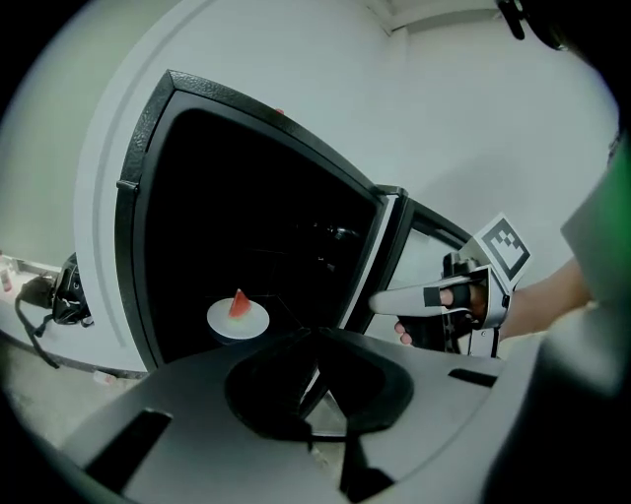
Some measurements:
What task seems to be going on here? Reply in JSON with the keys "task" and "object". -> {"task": "moving food into or out of a dark open compartment", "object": "plate with a red wedge on it"}
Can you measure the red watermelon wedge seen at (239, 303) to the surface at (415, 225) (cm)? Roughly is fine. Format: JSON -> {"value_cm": 45}
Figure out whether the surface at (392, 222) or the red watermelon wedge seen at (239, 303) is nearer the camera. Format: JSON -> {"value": "surface at (392, 222)"}
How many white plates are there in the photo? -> One white plate
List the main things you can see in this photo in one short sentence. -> There is a black-framed open compartment, a white plate with a red wedge on it, a person's hand holding a device, a black and white square marker and a gripper.
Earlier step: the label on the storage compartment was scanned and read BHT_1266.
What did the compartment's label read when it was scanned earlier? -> BHT_1266
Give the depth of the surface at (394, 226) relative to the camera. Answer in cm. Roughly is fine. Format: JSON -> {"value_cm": 25}
